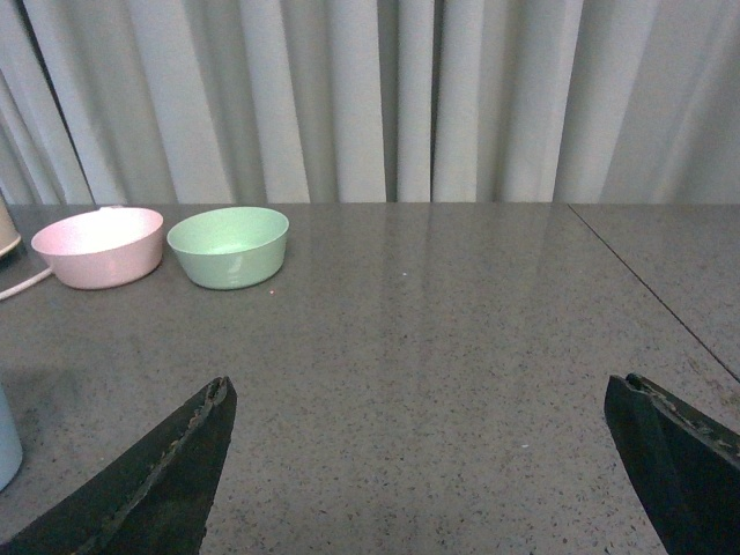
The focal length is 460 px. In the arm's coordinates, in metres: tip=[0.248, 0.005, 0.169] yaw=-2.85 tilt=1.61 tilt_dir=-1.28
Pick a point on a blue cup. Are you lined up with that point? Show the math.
Blue cup: pixel (8, 439)
Spot straight below the gripper: below the picture
Error right in the picture ≈ -0.222 m
Error up in the picture ≈ 0.114 m
Picture right, in the arm's axes = (cos(yaw), sin(yaw)) = (cos(-2.85), sin(-2.85)) = (-0.958, -0.287)
Picture up, in the arm's axes = (-sin(yaw), cos(yaw)) = (0.287, -0.958)
Move = error right × picture right + error up × picture up = -0.222 × (-0.958, -0.287) + 0.114 × (0.287, -0.958) = (0.245, -0.045) m
New position = tip + move = (0.248, 0.005) + (0.245, -0.045) = (0.493, -0.040) m
Distance to move = √(0.245² + (-0.045)²) = 0.249 m
Lined up (within 0.02 m)? 0.249 ≥ 0.02, so no
